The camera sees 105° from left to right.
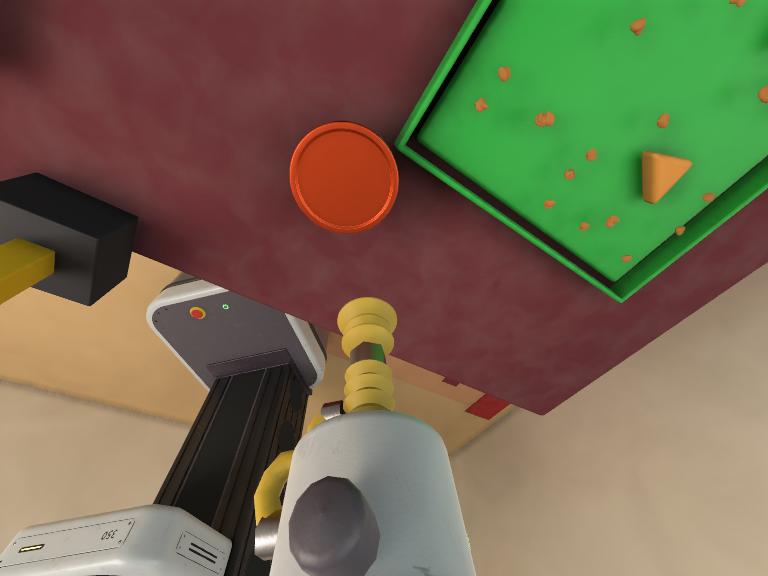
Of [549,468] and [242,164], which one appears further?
[549,468]

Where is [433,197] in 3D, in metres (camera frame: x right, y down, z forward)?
(0.055, -0.101, 0.329)

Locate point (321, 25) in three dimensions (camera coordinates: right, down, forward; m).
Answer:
(-0.052, -0.216, 0.244)

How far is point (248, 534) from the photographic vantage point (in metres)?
0.697

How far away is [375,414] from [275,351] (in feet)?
3.619

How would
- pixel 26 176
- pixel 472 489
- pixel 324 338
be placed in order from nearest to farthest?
pixel 26 176 → pixel 324 338 → pixel 472 489

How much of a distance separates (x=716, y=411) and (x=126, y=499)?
2472mm

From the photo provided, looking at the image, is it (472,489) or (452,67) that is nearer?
(452,67)

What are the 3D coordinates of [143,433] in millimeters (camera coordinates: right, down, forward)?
(-1270, 768, 1561)

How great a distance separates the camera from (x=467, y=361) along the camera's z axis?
1.586 ft

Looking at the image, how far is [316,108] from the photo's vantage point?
276mm

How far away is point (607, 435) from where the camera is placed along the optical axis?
4.426ft

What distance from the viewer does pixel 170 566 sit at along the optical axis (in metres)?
0.514

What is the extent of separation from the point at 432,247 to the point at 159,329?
1.050 m

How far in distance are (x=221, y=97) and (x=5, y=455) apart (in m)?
1.970

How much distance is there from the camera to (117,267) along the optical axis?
1.071ft

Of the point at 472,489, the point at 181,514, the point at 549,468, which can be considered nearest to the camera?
the point at 181,514

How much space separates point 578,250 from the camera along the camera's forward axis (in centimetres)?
36.3

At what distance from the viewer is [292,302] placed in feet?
1.301

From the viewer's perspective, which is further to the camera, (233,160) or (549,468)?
(549,468)

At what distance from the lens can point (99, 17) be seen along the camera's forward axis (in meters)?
0.233

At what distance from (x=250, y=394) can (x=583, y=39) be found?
3.764ft

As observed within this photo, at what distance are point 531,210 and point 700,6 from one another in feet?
0.632
